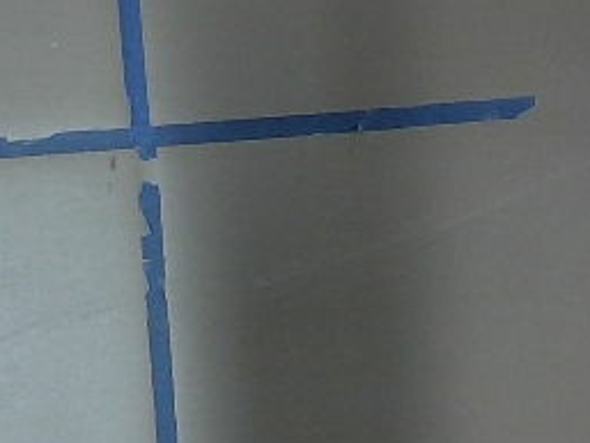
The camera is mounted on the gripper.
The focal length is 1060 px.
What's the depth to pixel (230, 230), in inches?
19.7
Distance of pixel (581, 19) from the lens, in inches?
19.8
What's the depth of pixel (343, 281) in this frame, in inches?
20.1
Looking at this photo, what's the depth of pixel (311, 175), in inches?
19.7
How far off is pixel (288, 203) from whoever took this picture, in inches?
19.7
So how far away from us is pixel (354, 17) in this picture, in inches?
19.4
